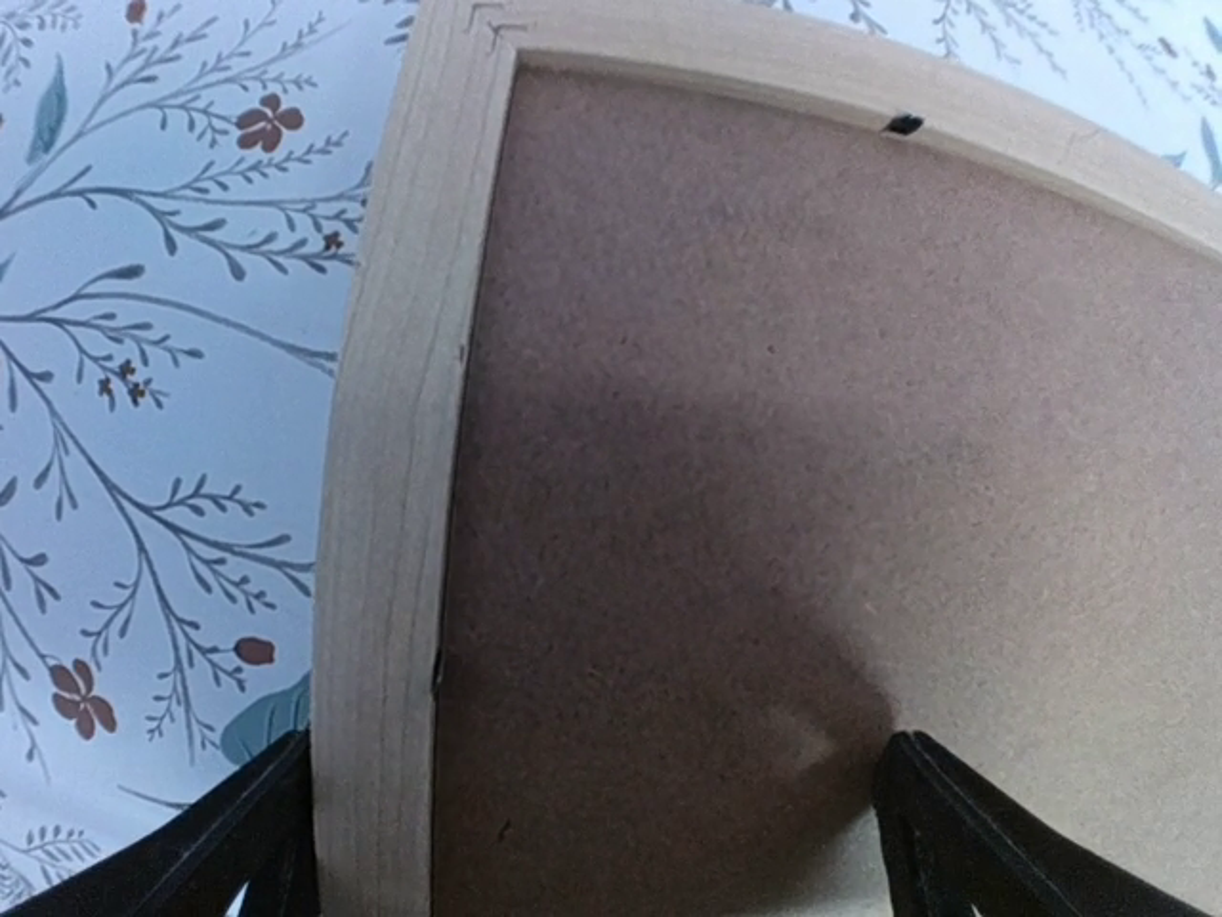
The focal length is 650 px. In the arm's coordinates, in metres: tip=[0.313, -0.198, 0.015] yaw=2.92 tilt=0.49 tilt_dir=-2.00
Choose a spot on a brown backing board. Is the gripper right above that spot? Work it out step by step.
Brown backing board: pixel (842, 440)
Going straight down, the gripper lands at: (607, 778)
Offset right in the picture ≈ 0.037 m
Offset up in the picture ≈ 0.053 m
Picture right, in the arm's axes = (cos(yaw), sin(yaw)) = (cos(2.92), sin(2.92)) = (-0.976, 0.220)
Picture up, in the arm's axes = (-sin(yaw), cos(yaw)) = (-0.220, -0.976)
Move = offset right × picture right + offset up × picture up = 0.037 × (-0.976, 0.220) + 0.053 × (-0.220, -0.976) = (-0.048, -0.044) m
Target = tip + move = (0.313, -0.198) + (-0.048, -0.044) = (0.265, -0.242) m
Distance to move = √((-0.048)² + (-0.044)²) = 0.065 m
Lined up (within 0.02 m)? 0.065 ≥ 0.02, so no
